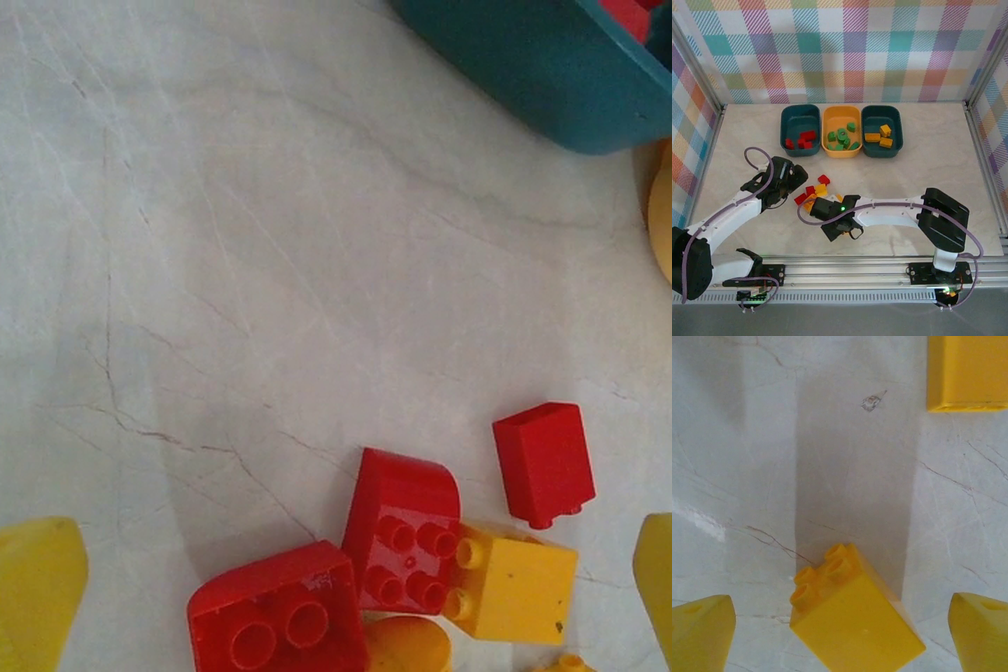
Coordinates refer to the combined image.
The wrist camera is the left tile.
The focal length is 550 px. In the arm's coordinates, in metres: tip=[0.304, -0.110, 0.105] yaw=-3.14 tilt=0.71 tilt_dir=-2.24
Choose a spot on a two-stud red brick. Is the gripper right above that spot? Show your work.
Two-stud red brick: pixel (279, 616)
Going straight down, the gripper lands at: (225, 472)
Offset right in the image ≈ 0.010 m
Offset up in the image ≈ -0.037 m
Image right, in the arm's axes = (cos(yaw), sin(yaw)) = (cos(-3.14), sin(-3.14)) = (-1.000, -0.002)
Image up, in the arm's axes = (-sin(yaw), cos(yaw)) = (0.002, -1.000)
Move = offset right × image right + offset up × image up = 0.010 × (-1.000, -0.002) + (-0.037) × (0.002, -1.000) = (-0.010, 0.037) m
Target = tip + move = (0.304, -0.110) + (-0.010, 0.037) = (0.294, -0.073) m
Length of the move = √((-0.010)² + 0.037²) = 0.038 m
Lined up (within 0.02 m)? 0.038 ≥ 0.02, so no
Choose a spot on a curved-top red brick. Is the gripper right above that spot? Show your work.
Curved-top red brick: pixel (396, 525)
Going straight down, the gripper lands at: (225, 472)
Offset right in the image ≈ 0.045 m
Offset up in the image ≈ -0.016 m
Image right, in the arm's axes = (cos(yaw), sin(yaw)) = (cos(-3.14), sin(-3.14)) = (-1.000, -0.002)
Image up, in the arm's axes = (-sin(yaw), cos(yaw)) = (0.002, -1.000)
Move = offset right × image right + offset up × image up = 0.045 × (-1.000, -0.002) + (-0.016) × (0.002, -1.000) = (-0.045, 0.016) m
Target = tip + move = (0.304, -0.110) + (-0.045, 0.016) = (0.259, -0.094) m
Length of the move = √((-0.045)² + 0.016²) = 0.048 m
Lined up (within 0.02 m)? 0.048 ≥ 0.02, so no
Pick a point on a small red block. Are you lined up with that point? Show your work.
Small red block: pixel (543, 462)
Going straight down, the gripper lands at: (225, 472)
Offset right in the image ≈ 0.113 m
Offset up in the image ≈ -0.002 m
Image right, in the arm's axes = (cos(yaw), sin(yaw)) = (cos(-3.14), sin(-3.14)) = (-1.000, -0.002)
Image up, in the arm's axes = (-sin(yaw), cos(yaw)) = (0.002, -1.000)
Move = offset right × image right + offset up × image up = 0.113 × (-1.000, -0.002) + (-0.002) × (0.002, -1.000) = (-0.113, 0.002) m
Target = tip + move = (0.304, -0.110) + (-0.113, 0.002) = (0.191, -0.108) m
Length of the move = √((-0.113)² + 0.002²) = 0.113 m
Lined up (within 0.02 m)? 0.113 ≥ 0.02, so no
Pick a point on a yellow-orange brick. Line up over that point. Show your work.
Yellow-orange brick: pixel (520, 584)
Going straight down, the gripper lands at: (225, 472)
Offset right in the image ≈ 0.087 m
Offset up in the image ≈ -0.038 m
Image right, in the arm's axes = (cos(yaw), sin(yaw)) = (cos(-3.14), sin(-3.14)) = (-1.000, -0.002)
Image up, in the arm's axes = (-sin(yaw), cos(yaw)) = (0.002, -1.000)
Move = offset right × image right + offset up × image up = 0.087 × (-1.000, -0.002) + (-0.038) × (0.002, -1.000) = (-0.087, 0.038) m
Target = tip + move = (0.304, -0.110) + (-0.087, 0.038) = (0.217, -0.072) m
Length of the move = √((-0.087)² + 0.038²) = 0.095 m
Lined up before moving (within 0.02 m)? 0.095 ≥ 0.02, so no
